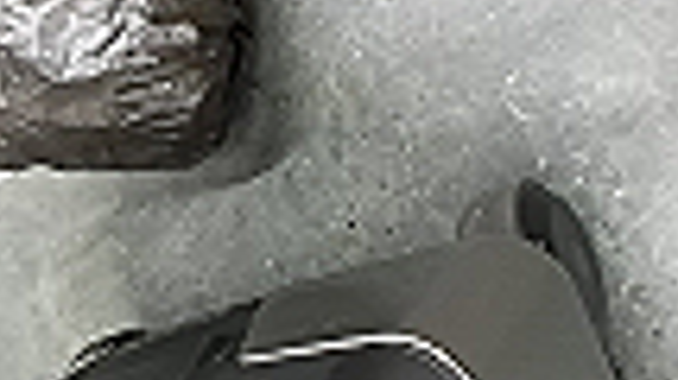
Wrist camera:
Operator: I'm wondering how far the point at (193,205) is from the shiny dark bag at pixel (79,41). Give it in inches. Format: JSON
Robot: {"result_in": 11}
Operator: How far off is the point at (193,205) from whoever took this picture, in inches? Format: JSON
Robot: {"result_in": 29}
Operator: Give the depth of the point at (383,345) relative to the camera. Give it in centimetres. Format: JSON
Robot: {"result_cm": 27}
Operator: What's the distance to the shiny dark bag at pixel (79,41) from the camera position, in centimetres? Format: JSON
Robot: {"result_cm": 52}
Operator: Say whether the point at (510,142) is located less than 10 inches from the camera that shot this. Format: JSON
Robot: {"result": false}
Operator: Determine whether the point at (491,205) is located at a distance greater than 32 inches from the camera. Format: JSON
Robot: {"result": false}
